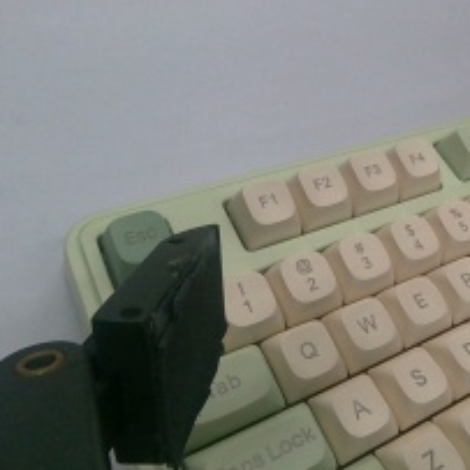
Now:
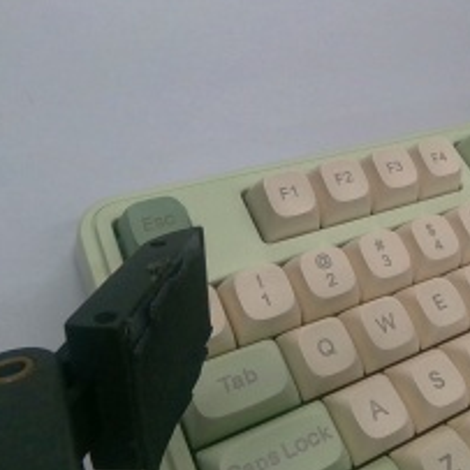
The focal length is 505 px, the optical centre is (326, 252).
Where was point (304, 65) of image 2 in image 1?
[287, 73]
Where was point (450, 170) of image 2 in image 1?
[429, 170]
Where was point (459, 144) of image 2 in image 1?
[438, 144]
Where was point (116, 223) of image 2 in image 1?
[100, 238]
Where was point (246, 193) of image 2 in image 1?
[228, 203]
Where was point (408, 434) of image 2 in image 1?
[392, 431]
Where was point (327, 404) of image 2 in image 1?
[311, 405]
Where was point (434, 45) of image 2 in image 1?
[415, 46]
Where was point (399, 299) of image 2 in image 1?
[380, 300]
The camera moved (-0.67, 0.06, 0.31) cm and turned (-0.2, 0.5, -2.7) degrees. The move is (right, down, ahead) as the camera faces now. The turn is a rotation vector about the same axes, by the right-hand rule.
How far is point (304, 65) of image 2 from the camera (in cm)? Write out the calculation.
Match in image 1: (287, 73)
Lens distortion: small
With the camera's turn undone = (287, 73) rotated by (0.2, -0.5, 2.7) degrees = (291, 69)
Parallax in x = 291 - 304 = -13 px
Pixels from centre = 291 - 326 = -35 px
Depth = (focal length * move right - pixels from centre * move ahead) / parallax = (505 * (-0.67) - (-35) * 0.31) / (-13) = (-338.35 - (-10.85)) / (-13) = -327.5 / (-13) = 25.2 cm
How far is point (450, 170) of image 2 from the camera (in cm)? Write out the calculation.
Match in image 1: (429, 170)
Lens distortion: small
With the camera's turn undone = (429, 170) rotated by (0.2, -0.5, 2.7) degrees = (428, 173)
Parallax in x = 428 - 450 = -22 px
Pixels from centre = 428 - 326 = 102 px
Depth = (focal length * move right - pixels from centre * move ahead) / parallax = (505 * (-0.67) - 102 * 0.31) / (-22) = (-338.35 - 31.62) / (-22) = -369.97 / (-22) = 16.8 cm
